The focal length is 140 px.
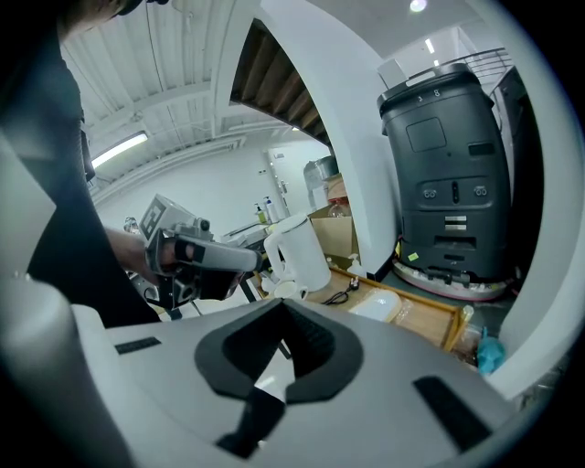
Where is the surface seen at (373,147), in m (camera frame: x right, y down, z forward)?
(0.536, -0.531, 0.691)

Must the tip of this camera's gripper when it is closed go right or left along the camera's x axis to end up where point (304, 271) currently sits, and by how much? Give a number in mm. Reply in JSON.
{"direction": "right", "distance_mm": 70}

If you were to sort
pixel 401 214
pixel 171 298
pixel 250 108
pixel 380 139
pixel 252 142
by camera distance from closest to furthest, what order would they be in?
pixel 171 298
pixel 401 214
pixel 380 139
pixel 250 108
pixel 252 142

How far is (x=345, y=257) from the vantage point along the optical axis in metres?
0.842

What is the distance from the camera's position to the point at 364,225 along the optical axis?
70.6 centimetres

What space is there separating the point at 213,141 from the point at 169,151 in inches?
41.38

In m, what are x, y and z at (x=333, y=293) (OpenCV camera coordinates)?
(0.157, 0.203, 0.432)

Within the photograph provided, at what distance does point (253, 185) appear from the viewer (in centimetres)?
322.5

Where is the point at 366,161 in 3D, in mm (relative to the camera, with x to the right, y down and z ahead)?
(443, -402, 657)

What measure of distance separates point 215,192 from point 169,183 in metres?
1.107

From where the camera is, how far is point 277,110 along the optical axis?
1.793 m

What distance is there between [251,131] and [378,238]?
3.125 meters

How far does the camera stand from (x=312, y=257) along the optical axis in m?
0.458

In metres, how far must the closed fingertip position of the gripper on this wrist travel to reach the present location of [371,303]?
0.329

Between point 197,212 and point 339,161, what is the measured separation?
10.189 feet

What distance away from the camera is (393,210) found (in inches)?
32.92

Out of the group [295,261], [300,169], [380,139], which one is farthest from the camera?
[300,169]

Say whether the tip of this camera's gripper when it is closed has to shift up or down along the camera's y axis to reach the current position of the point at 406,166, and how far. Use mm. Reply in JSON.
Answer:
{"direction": "up", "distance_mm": 369}

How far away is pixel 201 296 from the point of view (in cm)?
17.6

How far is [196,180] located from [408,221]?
11.838 feet

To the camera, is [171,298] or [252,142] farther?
[252,142]

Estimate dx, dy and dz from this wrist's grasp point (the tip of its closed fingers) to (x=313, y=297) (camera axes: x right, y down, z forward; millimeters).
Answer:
(101, 173, 352)

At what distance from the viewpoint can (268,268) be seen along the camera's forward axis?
660mm

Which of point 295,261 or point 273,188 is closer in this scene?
point 295,261

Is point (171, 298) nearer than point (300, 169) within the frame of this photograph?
Yes

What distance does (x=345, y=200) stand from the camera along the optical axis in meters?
1.250

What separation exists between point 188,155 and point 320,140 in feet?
8.858
